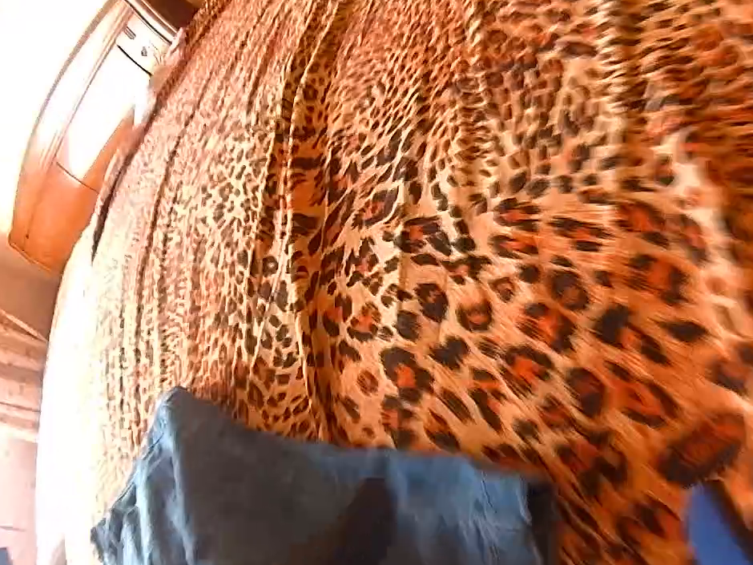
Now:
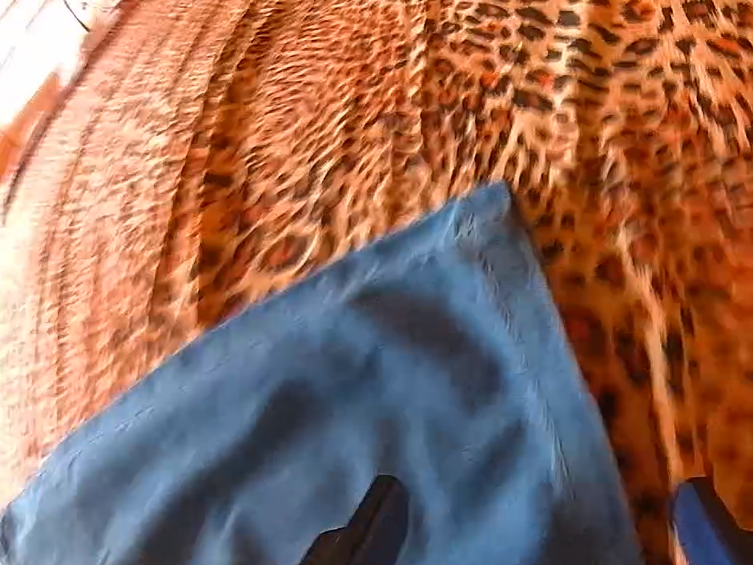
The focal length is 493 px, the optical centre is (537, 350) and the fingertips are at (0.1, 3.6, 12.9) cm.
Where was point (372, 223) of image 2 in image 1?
[452, 167]
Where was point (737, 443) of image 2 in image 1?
out of view
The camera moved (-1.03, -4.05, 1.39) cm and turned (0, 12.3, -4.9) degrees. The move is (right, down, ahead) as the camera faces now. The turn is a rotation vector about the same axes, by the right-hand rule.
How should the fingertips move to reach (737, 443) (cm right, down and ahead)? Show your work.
Same point in image 1: out of view, so can't triangulate
Estimated depth ≈ 15.2 cm
Right of the camera ≈ 6.6 cm
Down from the camera ≈ 3.1 cm
From the fingertips = (right, down, depth) − fingertips = (6.6, 3.1, 15.2) − (0.1, 3.6, 12.9) = (6.5, -0.5, 2.3) cm
Between the fingers? no
